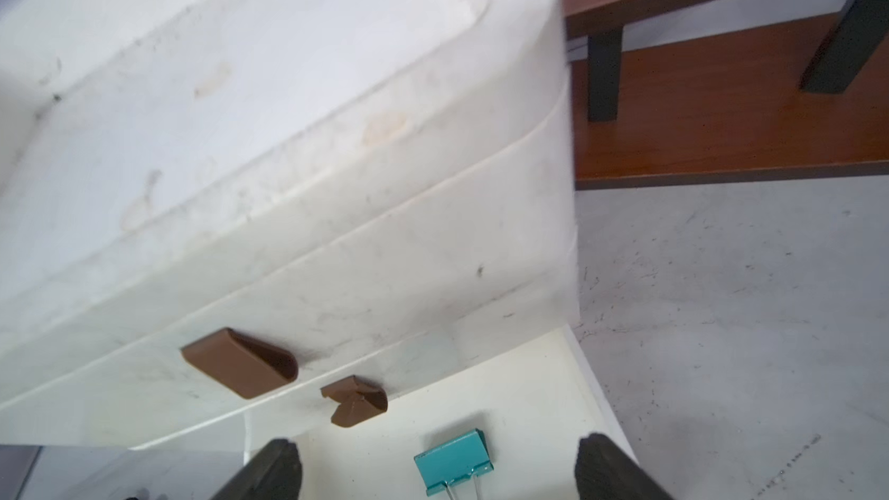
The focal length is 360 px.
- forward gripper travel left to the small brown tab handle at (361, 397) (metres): 0.07
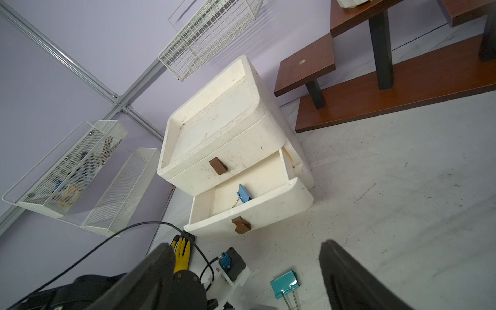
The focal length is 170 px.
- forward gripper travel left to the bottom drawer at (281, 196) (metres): 0.17
